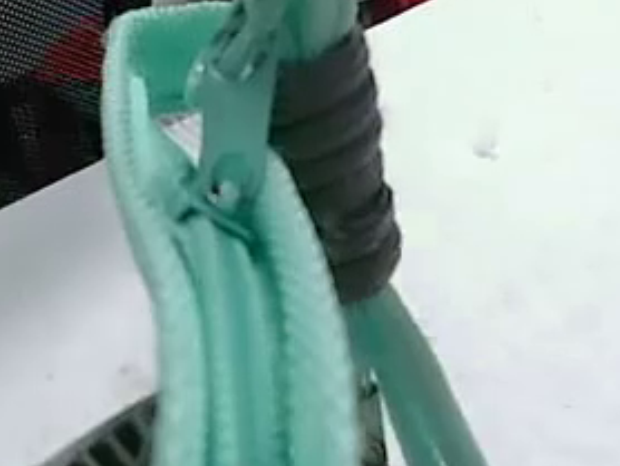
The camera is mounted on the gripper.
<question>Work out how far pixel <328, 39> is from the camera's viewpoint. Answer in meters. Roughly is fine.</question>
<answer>0.12 m, roughly.</answer>
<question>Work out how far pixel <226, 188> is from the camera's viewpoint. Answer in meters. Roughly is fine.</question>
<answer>0.12 m, roughly.</answer>
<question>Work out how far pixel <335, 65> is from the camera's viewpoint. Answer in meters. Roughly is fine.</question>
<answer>0.12 m, roughly.</answer>
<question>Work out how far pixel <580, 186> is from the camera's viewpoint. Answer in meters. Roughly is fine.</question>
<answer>0.50 m, roughly.</answer>
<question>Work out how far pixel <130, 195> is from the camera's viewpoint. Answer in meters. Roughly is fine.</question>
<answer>0.13 m, roughly.</answer>
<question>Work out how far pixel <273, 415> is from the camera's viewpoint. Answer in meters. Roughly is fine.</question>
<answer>0.11 m, roughly.</answer>
